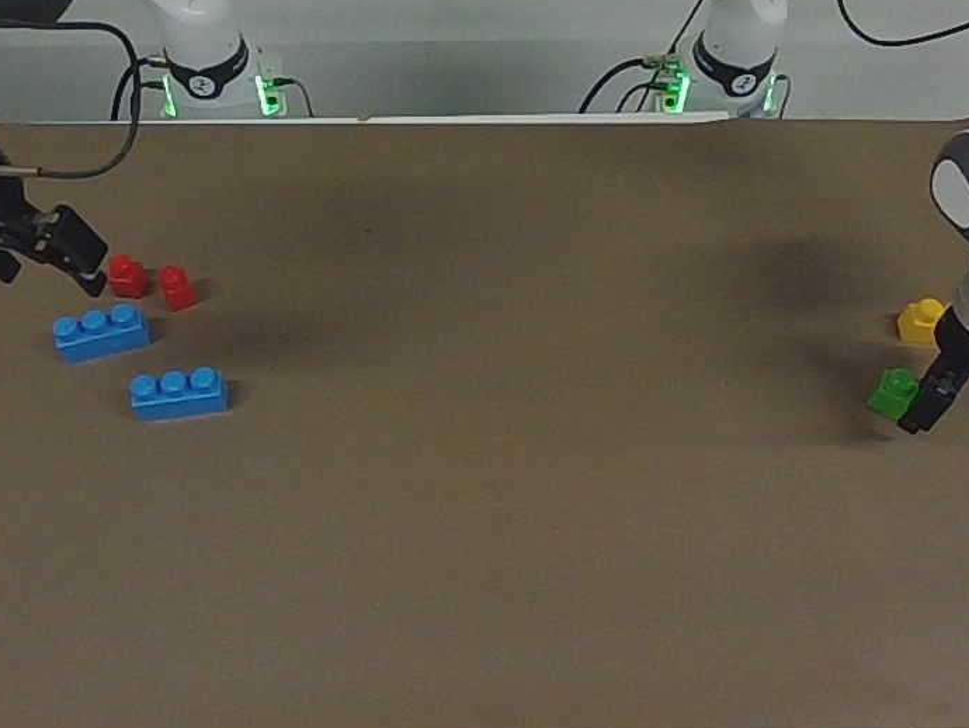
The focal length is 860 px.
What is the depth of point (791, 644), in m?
0.837
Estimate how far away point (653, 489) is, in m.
0.926
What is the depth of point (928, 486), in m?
0.929
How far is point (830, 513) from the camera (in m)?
0.908
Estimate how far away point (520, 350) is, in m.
1.023
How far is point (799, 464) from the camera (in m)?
0.944
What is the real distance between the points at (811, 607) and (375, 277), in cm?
60.9
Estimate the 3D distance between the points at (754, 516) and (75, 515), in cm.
71.3
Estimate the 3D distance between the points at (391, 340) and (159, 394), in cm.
26.5
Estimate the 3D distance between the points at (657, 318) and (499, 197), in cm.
27.4
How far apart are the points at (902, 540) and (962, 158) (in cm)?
39.6
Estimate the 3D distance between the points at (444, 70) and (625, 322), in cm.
109.6
